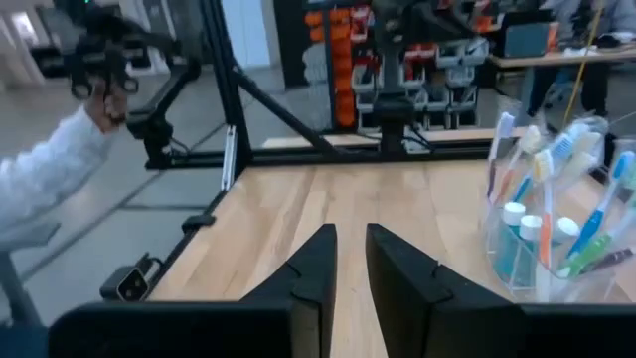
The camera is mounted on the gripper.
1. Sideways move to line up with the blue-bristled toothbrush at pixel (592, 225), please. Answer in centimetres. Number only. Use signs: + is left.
-27.6
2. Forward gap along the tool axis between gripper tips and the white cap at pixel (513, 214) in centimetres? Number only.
24.5
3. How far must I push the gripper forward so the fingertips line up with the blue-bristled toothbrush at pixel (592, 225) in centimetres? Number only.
20.2
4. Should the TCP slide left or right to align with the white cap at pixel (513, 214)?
right
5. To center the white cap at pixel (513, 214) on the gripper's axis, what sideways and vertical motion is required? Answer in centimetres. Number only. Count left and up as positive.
(-21.8, -11.5)
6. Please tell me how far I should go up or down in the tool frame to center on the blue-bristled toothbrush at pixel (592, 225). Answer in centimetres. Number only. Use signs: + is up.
-10.6
